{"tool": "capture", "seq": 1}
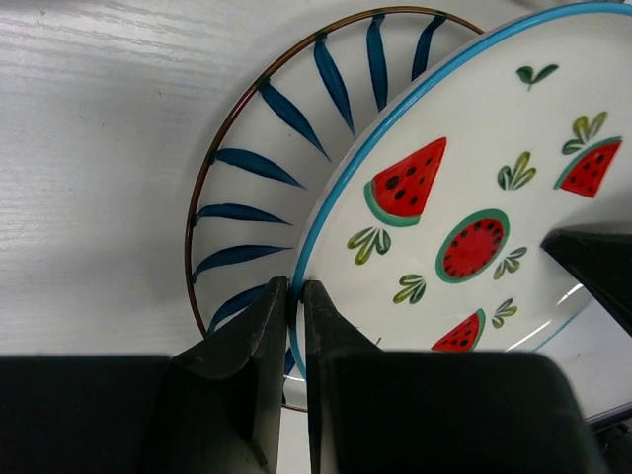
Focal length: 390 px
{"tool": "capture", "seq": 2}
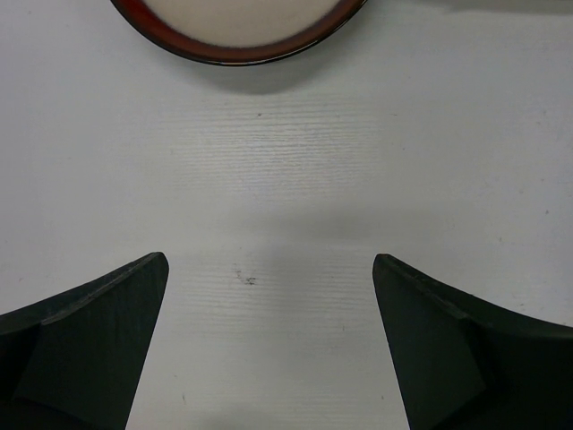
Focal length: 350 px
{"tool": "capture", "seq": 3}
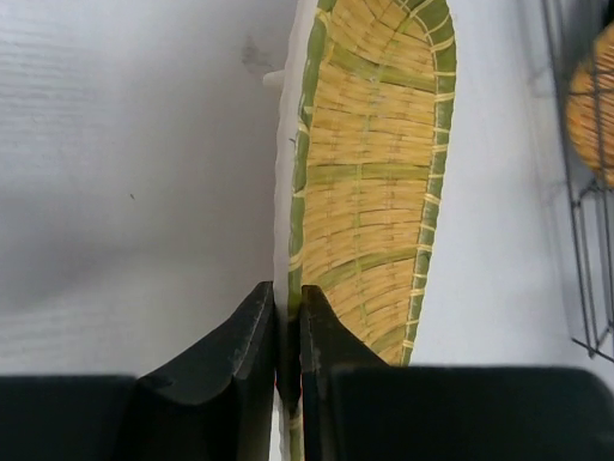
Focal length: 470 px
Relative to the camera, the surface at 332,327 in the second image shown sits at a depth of 0.278 m.
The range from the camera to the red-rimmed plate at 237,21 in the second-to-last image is 0.245 m.
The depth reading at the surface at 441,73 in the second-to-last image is 0.256 m.
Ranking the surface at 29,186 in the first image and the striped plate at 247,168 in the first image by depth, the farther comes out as the striped plate at 247,168 in the first image.
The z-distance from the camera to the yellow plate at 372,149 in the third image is 0.217 m.
